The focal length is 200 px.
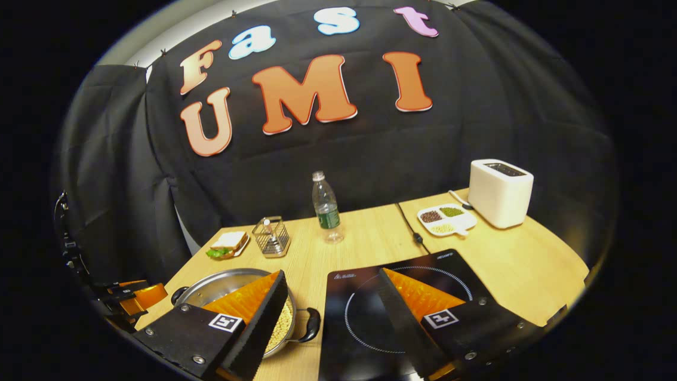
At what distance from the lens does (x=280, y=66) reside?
1.949ft

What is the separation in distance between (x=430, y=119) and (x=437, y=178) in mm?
292

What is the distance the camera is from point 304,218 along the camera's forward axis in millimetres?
822

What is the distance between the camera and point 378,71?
0.617 metres

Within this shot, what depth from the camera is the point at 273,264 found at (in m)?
0.503

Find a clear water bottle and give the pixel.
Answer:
(325,206)

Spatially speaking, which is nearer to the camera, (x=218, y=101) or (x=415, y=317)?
(x=415, y=317)

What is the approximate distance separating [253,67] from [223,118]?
281 mm

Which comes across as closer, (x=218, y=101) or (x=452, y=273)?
(x=452, y=273)

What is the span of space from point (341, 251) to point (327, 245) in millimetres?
63

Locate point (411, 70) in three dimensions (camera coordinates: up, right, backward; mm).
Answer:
(566, 315, -608)

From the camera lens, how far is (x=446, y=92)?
632mm

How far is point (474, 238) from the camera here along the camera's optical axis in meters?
0.414

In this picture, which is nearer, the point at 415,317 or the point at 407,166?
the point at 415,317

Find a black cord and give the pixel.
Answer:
(408, 224)

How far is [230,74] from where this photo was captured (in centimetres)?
58.0

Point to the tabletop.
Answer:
(512, 275)

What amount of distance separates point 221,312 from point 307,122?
28.55 inches

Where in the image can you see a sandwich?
(226,243)

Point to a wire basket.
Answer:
(270, 235)

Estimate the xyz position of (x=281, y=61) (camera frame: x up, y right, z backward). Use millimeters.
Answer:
(603, -224, -586)

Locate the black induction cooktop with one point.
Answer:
[364, 306]

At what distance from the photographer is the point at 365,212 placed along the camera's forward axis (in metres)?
0.729
